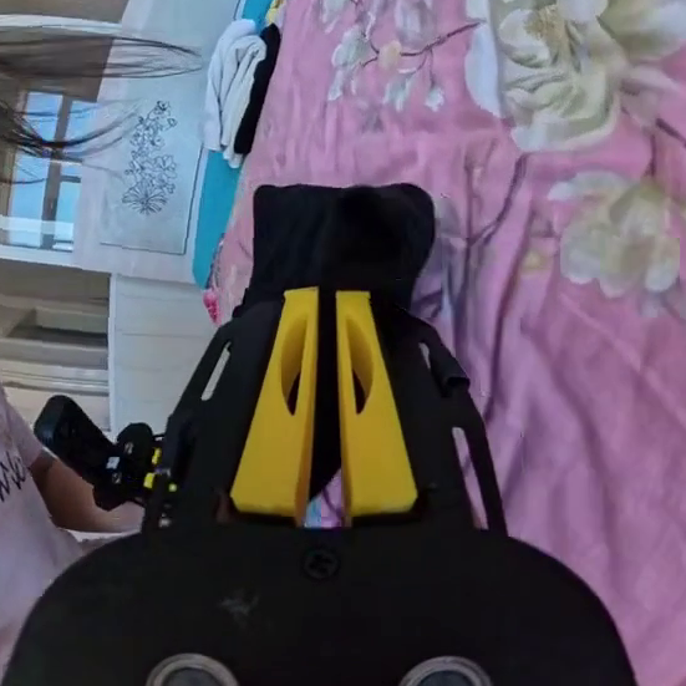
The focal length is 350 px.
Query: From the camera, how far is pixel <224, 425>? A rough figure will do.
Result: 7 cm
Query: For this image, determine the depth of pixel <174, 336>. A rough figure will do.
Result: 129 cm
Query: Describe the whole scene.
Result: A black gripper with two yellow fingers reaches toward a dark cloth item on a pink bedspread with large pale flowers. White and black cloth items lie near the edge of the bed at the top. On the left are a window, a panel with a line drawing of flowers, and part of a person in a pale top.
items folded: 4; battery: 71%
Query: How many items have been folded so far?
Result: 4 items
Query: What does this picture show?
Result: A black gripper with yellow fingers is held over a bed with a pink floral cover, with a black cloth item at its fingertips.
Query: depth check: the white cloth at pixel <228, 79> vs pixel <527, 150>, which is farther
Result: the white cloth at pixel <228, 79>
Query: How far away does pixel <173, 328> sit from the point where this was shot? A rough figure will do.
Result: 127 cm
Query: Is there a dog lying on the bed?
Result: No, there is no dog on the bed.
